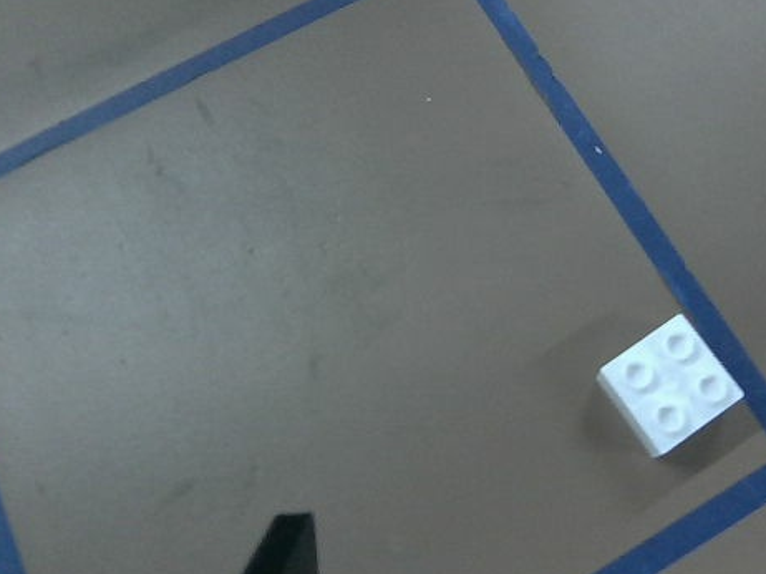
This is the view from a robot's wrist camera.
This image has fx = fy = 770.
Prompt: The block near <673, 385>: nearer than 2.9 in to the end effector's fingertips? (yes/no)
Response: no

